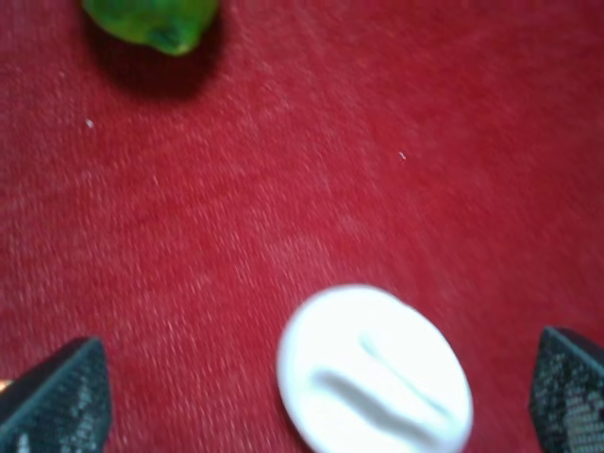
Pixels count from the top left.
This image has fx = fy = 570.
A string stretched from the point at (82, 381) to the point at (41, 275) would measure 12.9 cm.
The depth at the point at (546, 222) is 24.1 cm.
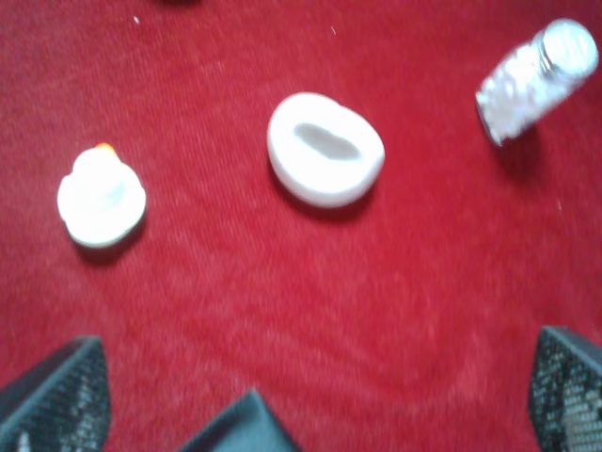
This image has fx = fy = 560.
A string stretched from the point at (89, 276) to the point at (308, 131) would measure 14.9 cm.
The depth at the point at (308, 131) is 32.8 cm.
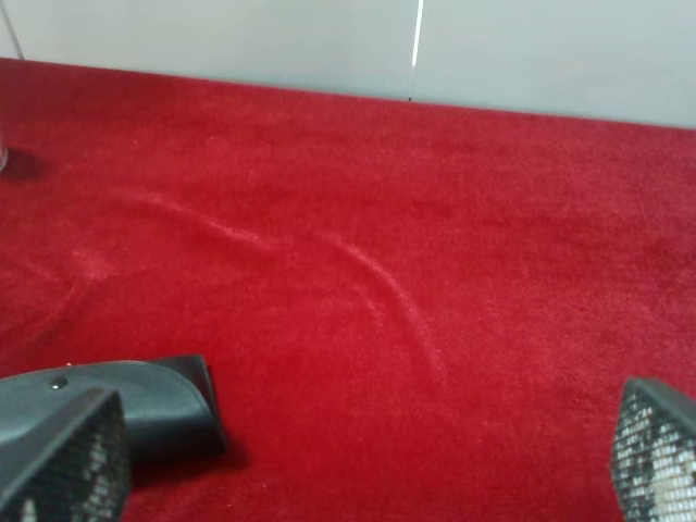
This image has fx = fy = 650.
A string stretched from the point at (675, 189) to the point at (213, 332) would measure 39.9 cm.
The depth at the point at (349, 369) is 42.7 cm.
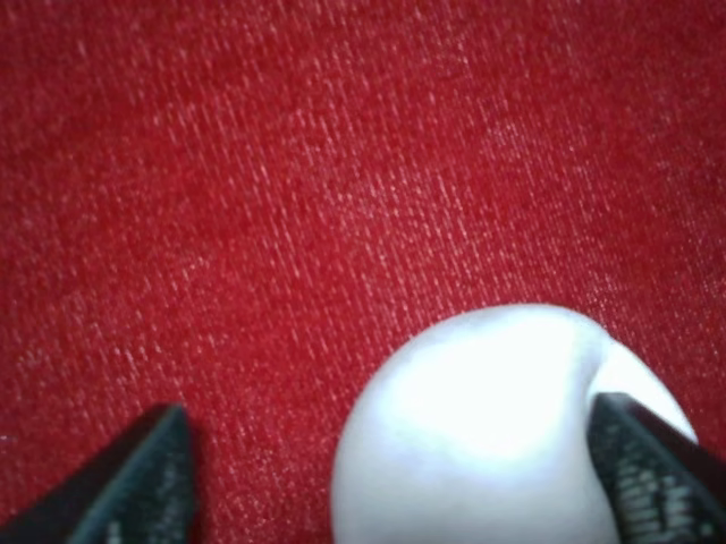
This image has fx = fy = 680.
A string stretched from the point at (450, 272) to the point at (319, 333) would measure 2.7 cm.
The depth at the point at (297, 51) is 12.7 cm.
